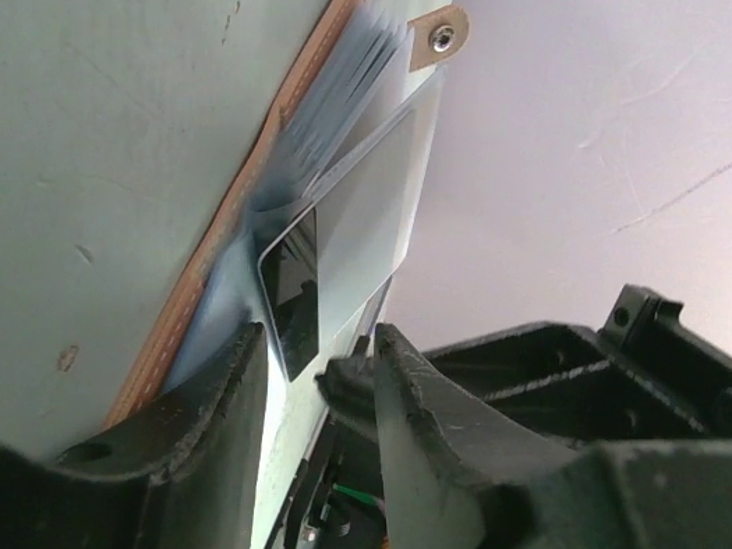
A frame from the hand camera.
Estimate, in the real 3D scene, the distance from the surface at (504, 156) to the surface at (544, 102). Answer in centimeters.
6.9 centimeters
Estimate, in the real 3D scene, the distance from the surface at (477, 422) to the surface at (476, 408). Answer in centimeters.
0.8 centimeters
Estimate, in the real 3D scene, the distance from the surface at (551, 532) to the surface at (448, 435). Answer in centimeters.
3.8 centimeters
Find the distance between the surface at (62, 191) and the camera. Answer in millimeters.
65 millimeters
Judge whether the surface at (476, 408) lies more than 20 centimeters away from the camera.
no
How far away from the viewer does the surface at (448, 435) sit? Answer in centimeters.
8.0 centimeters
